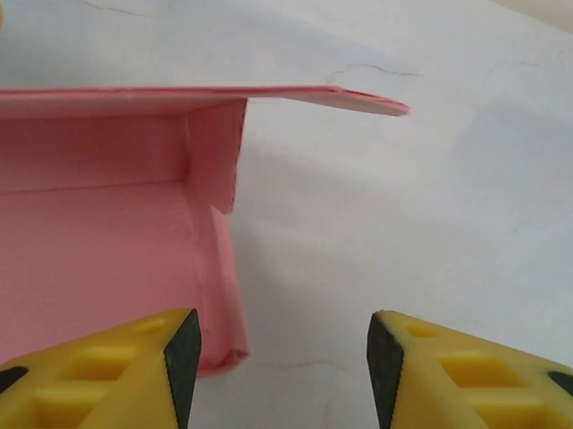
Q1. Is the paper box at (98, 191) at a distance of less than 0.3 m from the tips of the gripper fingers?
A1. Yes

